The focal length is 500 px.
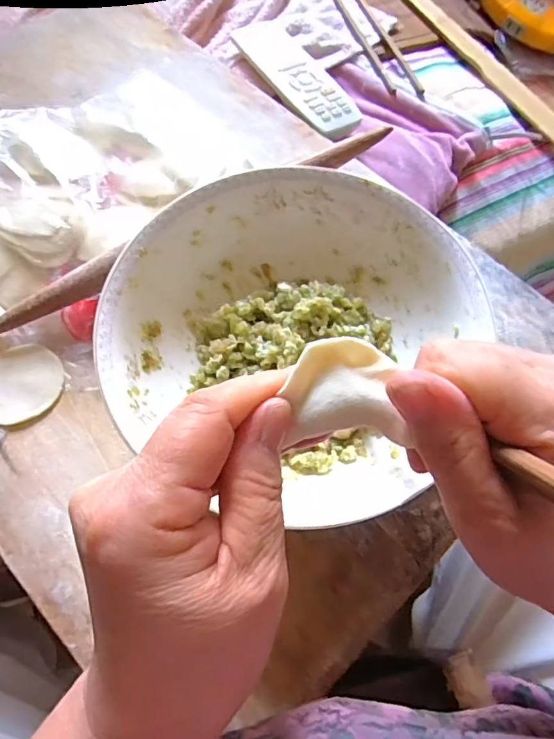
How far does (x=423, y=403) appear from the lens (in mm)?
151

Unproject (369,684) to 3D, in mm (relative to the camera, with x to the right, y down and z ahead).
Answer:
(57, 194, 308)

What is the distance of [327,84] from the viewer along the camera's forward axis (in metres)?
0.458

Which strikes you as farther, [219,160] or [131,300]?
[219,160]

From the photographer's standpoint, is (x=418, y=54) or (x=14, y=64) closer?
(x=14, y=64)

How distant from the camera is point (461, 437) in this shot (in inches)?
6.05

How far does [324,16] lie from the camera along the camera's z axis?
1.742 feet

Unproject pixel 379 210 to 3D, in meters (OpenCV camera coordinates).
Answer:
(0.067, -0.104, 0.326)

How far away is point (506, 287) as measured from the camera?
0.376 meters

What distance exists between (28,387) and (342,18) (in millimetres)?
494

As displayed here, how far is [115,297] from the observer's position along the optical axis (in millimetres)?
287

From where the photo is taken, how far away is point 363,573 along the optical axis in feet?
0.960

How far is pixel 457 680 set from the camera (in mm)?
271

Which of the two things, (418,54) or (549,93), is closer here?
(418,54)

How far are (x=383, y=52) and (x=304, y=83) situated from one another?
0.138m

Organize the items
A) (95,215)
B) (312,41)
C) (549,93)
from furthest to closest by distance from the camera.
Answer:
(549,93), (312,41), (95,215)

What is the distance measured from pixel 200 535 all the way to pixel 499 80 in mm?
582

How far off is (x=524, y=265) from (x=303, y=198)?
292 millimetres

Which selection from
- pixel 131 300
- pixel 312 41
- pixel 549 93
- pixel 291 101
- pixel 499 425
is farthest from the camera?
pixel 549 93

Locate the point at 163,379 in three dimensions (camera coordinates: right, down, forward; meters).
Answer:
(-0.070, 0.006, 0.307)

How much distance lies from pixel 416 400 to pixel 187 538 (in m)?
0.078

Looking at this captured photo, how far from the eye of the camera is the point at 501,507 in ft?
0.511

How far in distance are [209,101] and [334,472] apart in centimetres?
34.4
